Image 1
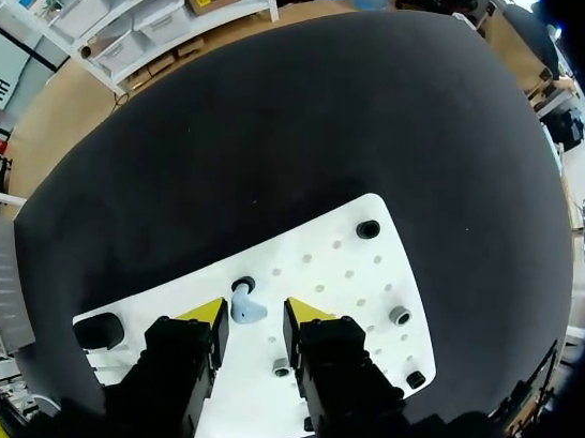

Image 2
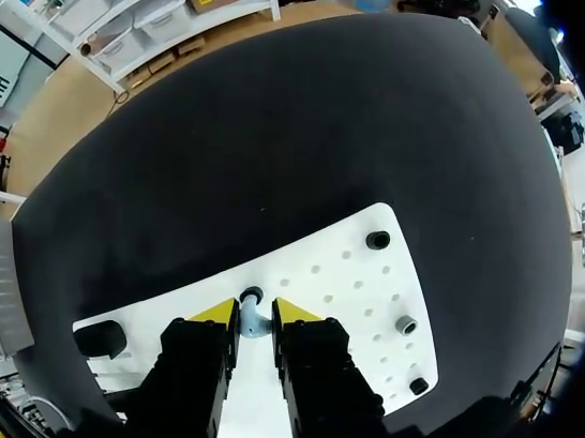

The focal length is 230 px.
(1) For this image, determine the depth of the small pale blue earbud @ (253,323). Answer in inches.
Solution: 3.8 inches
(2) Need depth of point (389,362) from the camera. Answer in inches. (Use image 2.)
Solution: 4.8 inches
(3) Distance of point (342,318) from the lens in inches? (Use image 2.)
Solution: 5.0 inches
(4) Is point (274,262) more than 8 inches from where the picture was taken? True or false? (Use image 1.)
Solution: false
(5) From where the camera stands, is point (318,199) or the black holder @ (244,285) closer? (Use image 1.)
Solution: the black holder @ (244,285)
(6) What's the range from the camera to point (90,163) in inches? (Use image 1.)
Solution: 6.2 inches
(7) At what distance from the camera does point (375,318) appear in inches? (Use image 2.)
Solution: 5.0 inches
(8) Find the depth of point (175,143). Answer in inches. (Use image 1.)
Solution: 6.1 inches
